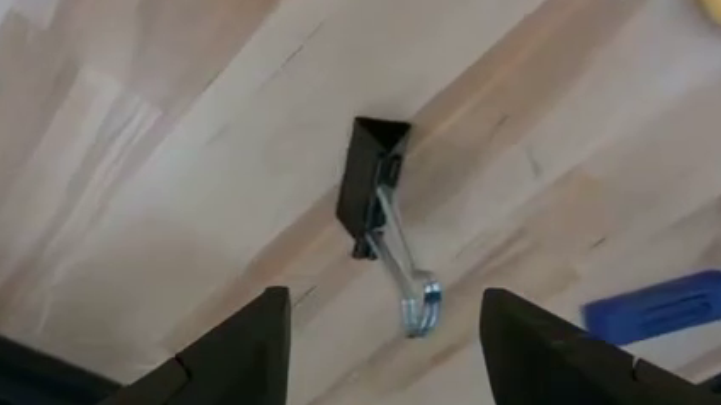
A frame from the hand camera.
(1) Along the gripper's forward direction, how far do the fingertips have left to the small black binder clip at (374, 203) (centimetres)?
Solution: 4.1 cm from the fingertips.
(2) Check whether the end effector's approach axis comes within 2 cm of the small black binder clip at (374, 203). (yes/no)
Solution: Yes.
